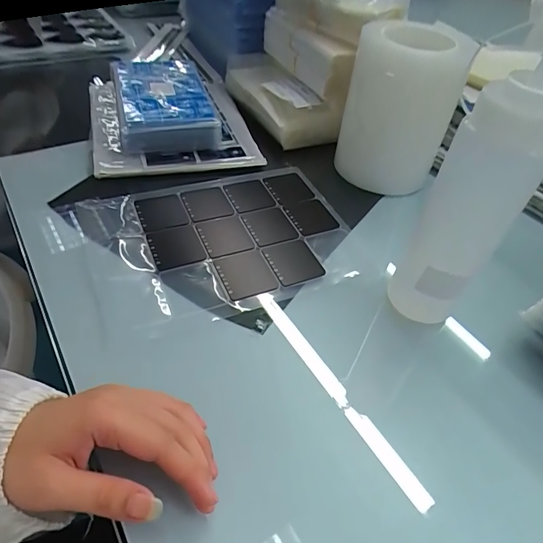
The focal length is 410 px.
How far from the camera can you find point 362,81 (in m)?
0.44

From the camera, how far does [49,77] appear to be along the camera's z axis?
724 millimetres

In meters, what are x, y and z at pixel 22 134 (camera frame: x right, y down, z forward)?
(-0.483, -0.266, 0.796)

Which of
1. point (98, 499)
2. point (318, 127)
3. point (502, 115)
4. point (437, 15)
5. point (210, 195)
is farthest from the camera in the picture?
point (437, 15)

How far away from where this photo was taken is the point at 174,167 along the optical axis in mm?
500

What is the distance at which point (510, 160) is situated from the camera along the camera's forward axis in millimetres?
276

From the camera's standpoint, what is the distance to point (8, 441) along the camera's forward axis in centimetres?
22.9

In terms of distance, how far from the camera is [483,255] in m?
0.33

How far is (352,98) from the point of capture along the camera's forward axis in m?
0.47

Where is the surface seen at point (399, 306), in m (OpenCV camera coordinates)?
(0.120, 0.033, 0.384)

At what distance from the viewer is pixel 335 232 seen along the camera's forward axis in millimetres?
461

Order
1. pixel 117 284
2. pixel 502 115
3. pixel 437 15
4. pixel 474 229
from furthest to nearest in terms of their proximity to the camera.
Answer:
pixel 437 15 > pixel 117 284 > pixel 474 229 > pixel 502 115

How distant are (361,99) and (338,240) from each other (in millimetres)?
156

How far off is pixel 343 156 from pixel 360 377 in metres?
0.27

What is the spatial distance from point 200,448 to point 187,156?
35.9 cm

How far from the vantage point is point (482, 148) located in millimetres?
280

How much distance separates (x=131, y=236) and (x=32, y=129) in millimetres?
546

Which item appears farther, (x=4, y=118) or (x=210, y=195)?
(x=4, y=118)

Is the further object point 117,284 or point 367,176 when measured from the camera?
point 367,176

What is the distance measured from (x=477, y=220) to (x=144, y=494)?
29.2 centimetres

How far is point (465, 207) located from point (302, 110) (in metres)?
0.30

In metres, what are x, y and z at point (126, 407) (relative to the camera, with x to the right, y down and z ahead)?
(-0.088, 0.083, 0.249)

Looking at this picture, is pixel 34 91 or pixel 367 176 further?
pixel 34 91
